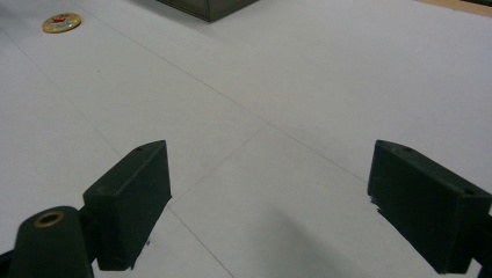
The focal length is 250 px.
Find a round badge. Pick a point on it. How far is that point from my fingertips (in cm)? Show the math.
Where the fingertips would meet: pixel (265, 158), depth ≈ 11.2 cm
Round badge: pixel (62, 22), depth ≈ 30.2 cm
Ahead = object depth - fingertip depth = 30.2 - 11.2 = 19.0 cm
Right of the fingertips ≈ -23.0 cm
Down from the fingertips ≈ -15.0 cm
Total distance = sqrt(ahead^2 + right^2 + down^2) = sqrt(19.0^2 + (-23.0)^2 + (-15.0)^2) = 33.4 cm
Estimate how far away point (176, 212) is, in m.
0.148
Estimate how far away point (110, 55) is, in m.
0.261
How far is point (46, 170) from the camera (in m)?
0.170
